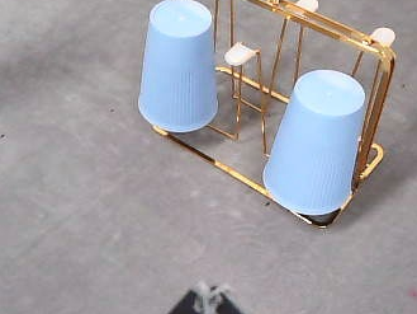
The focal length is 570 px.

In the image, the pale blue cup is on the right.
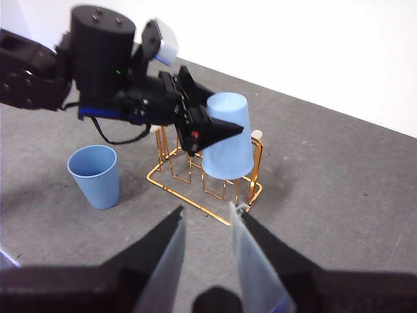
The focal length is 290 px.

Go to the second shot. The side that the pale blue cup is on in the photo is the left.
